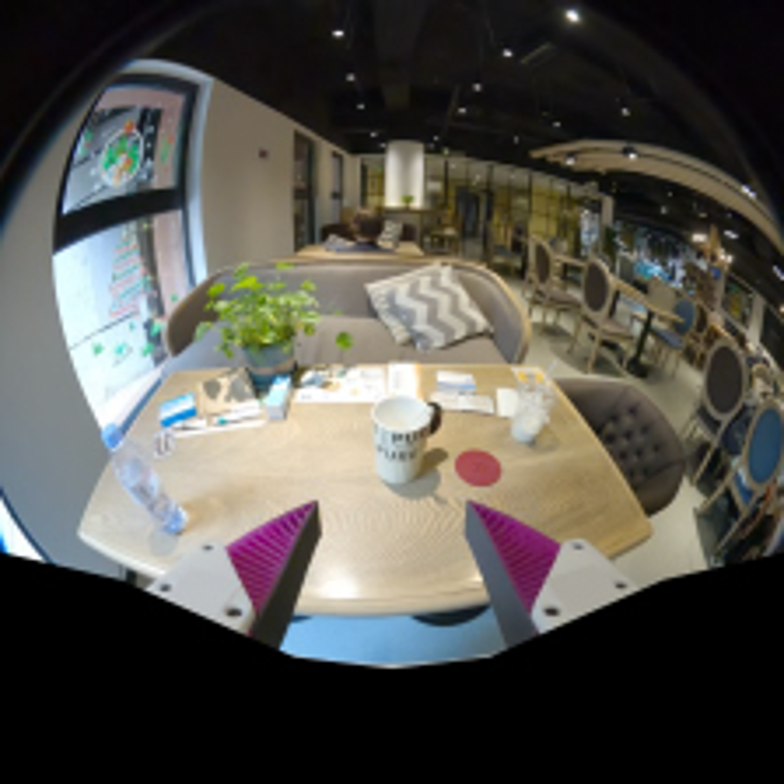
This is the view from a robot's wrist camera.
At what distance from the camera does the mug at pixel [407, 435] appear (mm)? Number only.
438
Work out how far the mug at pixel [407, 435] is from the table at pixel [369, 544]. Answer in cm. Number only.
17.5
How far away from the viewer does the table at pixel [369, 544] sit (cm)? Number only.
41.4
